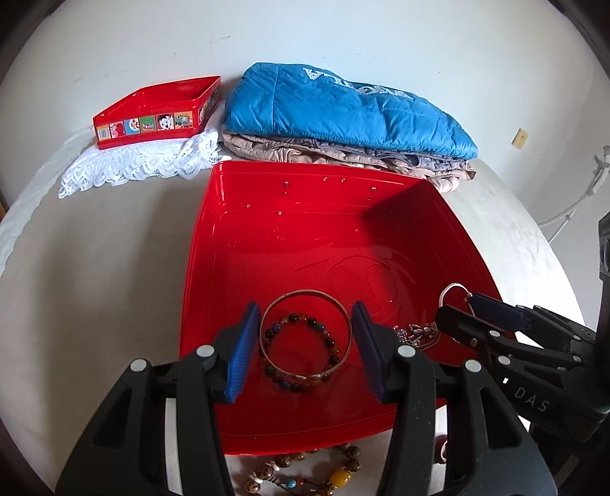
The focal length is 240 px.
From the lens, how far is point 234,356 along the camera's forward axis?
0.249 feet

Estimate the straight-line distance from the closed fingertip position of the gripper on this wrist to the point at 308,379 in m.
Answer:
0.068

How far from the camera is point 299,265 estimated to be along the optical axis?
0.229m

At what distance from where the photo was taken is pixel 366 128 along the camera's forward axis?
31.6 centimetres

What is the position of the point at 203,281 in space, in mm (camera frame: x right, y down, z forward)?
(-79, 23, 165)

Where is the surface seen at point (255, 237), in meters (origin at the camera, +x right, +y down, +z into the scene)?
(-0.054, -0.014, 0.241)

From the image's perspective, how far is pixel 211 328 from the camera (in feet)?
0.567

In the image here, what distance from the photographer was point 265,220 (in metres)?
0.259

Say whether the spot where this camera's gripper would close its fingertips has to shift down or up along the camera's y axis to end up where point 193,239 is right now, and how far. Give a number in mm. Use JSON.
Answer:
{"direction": "up", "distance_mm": 43}

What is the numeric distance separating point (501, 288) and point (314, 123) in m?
0.371

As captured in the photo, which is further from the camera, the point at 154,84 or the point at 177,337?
the point at 154,84

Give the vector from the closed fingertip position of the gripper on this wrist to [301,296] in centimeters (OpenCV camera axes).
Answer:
(-0.4, 0.6, 7.8)

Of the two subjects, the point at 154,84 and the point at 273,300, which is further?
the point at 154,84

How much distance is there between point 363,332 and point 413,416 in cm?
5.2

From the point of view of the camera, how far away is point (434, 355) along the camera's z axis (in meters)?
0.186

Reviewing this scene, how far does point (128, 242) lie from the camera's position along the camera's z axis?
0.206 m

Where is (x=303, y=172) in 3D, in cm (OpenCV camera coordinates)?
(-0.3, -8.1, 23.2)

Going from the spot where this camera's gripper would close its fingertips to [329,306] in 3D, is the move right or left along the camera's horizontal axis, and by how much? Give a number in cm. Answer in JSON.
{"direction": "right", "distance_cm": 2.1}

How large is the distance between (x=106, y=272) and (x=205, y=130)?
257 mm

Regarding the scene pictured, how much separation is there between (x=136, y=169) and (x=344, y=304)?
0.340m

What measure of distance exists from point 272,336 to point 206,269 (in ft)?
0.248

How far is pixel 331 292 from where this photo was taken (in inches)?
8.53

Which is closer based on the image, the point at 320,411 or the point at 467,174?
the point at 320,411

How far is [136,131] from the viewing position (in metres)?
0.288

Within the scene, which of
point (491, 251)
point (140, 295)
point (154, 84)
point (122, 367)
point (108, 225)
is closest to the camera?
point (122, 367)

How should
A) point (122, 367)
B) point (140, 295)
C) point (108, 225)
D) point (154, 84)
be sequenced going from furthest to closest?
point (154, 84)
point (108, 225)
point (140, 295)
point (122, 367)

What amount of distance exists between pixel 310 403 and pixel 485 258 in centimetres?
32.9
